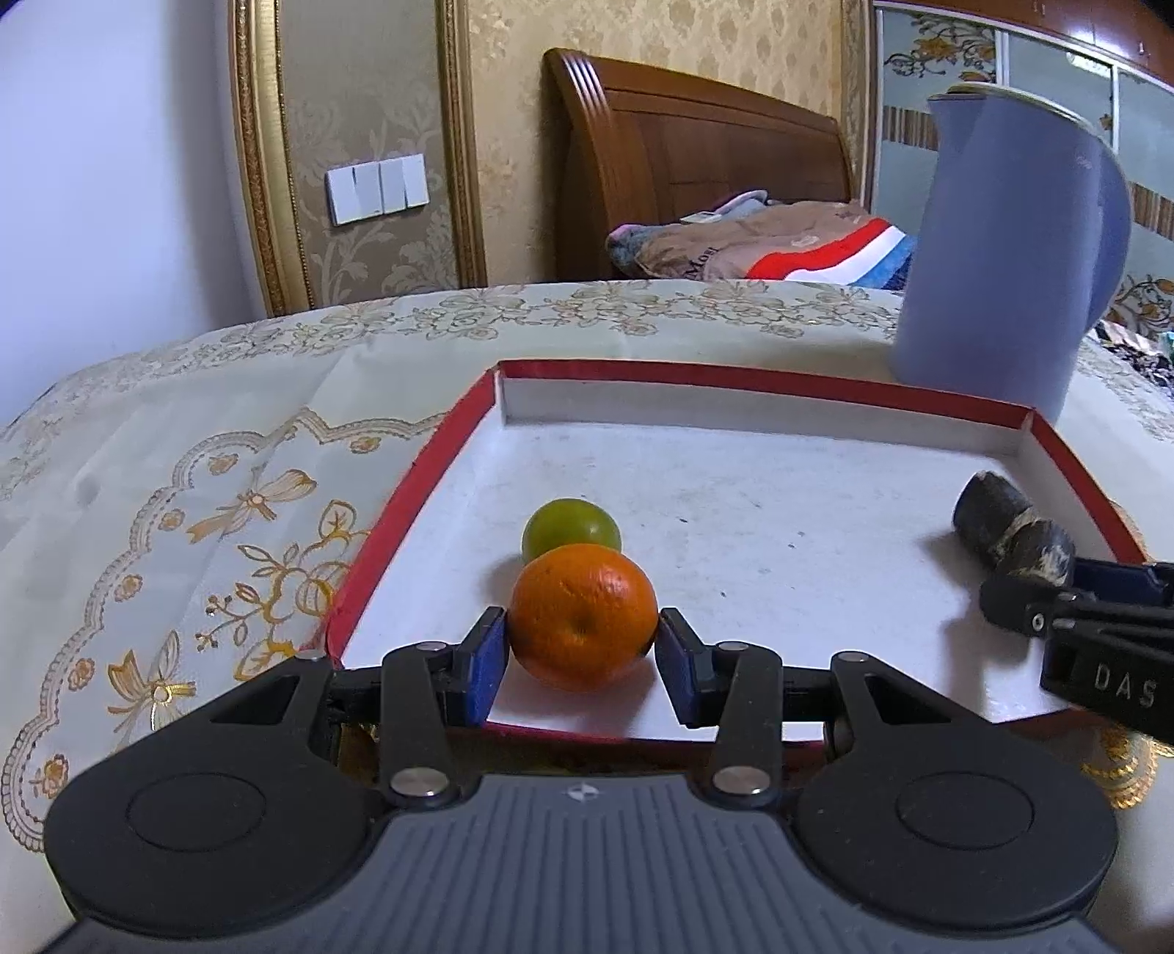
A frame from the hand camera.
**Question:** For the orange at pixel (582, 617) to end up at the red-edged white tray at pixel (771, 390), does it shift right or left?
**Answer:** right

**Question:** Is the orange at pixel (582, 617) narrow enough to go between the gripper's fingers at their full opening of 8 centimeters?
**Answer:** yep

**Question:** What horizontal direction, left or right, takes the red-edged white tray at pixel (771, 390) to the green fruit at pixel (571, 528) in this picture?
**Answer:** left

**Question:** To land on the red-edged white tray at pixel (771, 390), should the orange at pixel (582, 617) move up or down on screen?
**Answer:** up

